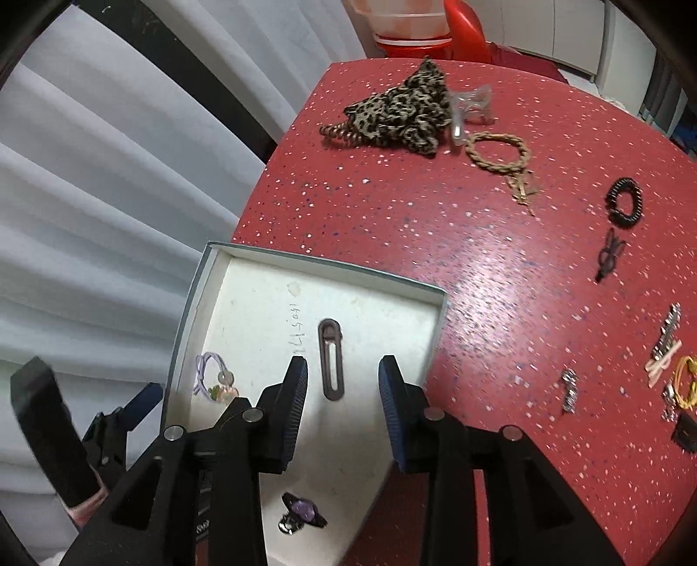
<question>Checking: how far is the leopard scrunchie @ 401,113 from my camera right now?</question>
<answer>7.1 in</answer>
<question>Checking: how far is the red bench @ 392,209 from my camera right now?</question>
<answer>8.0 in</answer>
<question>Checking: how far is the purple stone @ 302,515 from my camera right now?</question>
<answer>6.0 in</answer>
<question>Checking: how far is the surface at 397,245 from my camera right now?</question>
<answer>7.7 in</answer>
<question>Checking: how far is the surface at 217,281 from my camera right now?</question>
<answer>9.6 in</answer>
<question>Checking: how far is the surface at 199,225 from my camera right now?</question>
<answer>15.0 in</answer>
